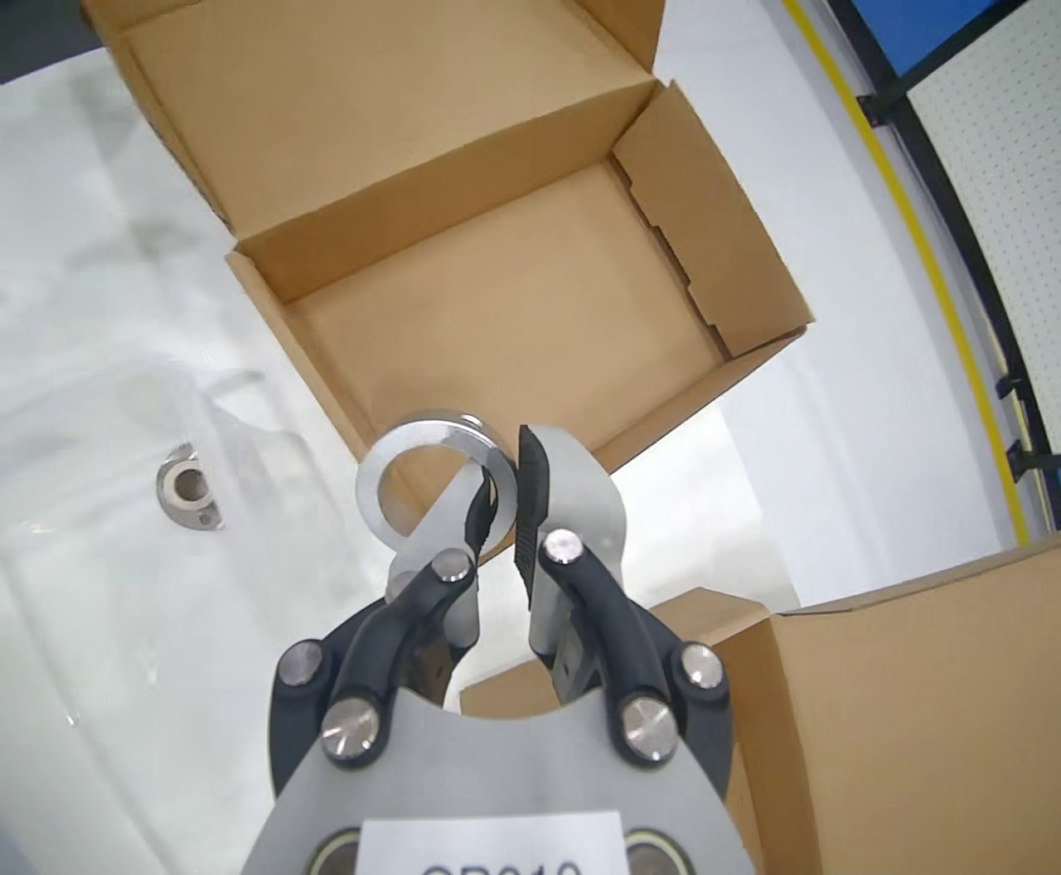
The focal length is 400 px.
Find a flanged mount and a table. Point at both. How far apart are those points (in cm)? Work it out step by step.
Flanged mount: at (189, 496), depth: about 24.5 cm
Table: at (100, 331), depth: about 24.0 cm
Offset across the image: about 12.3 cm
Depth offset = 24.5 - 24.0 = 0.5 cm
Total distance = sqrt(offset across the image^2 + depth offset^2) = sqrt(12.3^2 + 0.5^2) = 12.3 cm
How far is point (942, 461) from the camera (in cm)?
128.1
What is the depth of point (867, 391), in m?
1.212
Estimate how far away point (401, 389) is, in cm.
28.0
